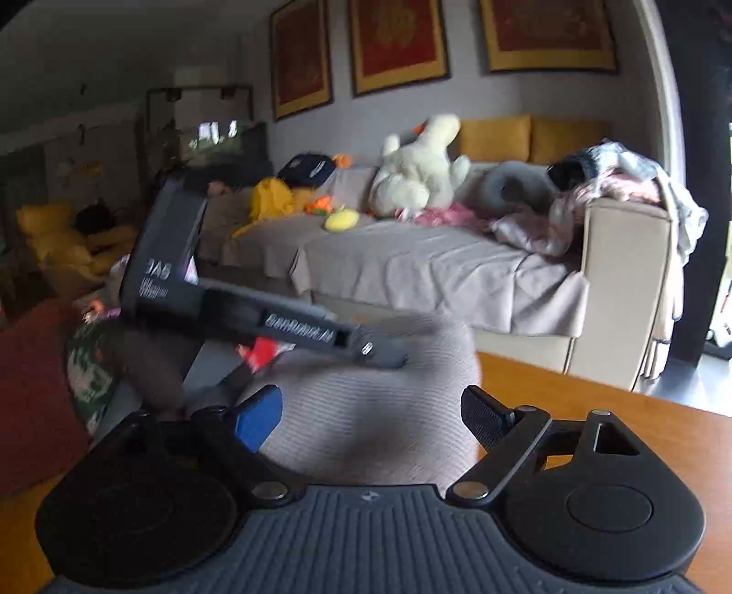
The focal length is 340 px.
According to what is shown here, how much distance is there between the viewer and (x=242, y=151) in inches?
96.86

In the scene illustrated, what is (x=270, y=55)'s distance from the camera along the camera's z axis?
2.213 meters

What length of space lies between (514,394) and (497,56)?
5.854 feet

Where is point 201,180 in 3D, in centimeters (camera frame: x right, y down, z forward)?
(-124.2, -96.0, 216.8)

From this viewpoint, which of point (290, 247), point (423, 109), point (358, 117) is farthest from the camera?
point (358, 117)

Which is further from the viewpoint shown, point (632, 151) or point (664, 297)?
point (632, 151)

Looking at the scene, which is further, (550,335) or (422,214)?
(422,214)

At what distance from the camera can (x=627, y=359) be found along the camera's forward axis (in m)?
0.730

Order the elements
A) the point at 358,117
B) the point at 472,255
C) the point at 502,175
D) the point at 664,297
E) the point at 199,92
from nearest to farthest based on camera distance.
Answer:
1. the point at 664,297
2. the point at 472,255
3. the point at 502,175
4. the point at 358,117
5. the point at 199,92

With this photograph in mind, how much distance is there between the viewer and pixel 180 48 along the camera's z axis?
2475 mm

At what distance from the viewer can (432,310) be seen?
108.0 cm

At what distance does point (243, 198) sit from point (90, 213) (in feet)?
7.033

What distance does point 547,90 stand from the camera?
1.225 meters

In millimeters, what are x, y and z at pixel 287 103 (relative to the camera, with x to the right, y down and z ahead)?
(-653, -1647, 2286)

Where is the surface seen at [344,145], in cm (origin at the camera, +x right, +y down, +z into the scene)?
(-17.6, -110.6, 209.0)

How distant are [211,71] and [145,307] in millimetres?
3590

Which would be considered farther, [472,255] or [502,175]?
[502,175]

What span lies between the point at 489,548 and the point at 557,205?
38.72 inches

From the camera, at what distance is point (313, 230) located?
1565 mm

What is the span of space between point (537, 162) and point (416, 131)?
2.089 ft

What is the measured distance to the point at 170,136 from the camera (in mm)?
2145

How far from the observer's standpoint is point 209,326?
0.562ft

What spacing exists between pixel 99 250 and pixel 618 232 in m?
2.888
